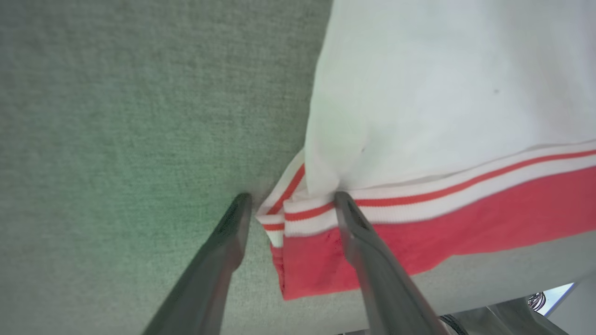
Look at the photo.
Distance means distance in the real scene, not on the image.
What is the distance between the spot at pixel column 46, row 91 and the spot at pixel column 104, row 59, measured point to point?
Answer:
2.1 centimetres.
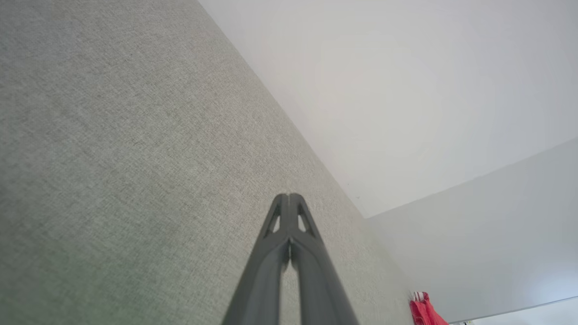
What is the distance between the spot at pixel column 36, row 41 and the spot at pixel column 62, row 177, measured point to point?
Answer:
9.5 centimetres.
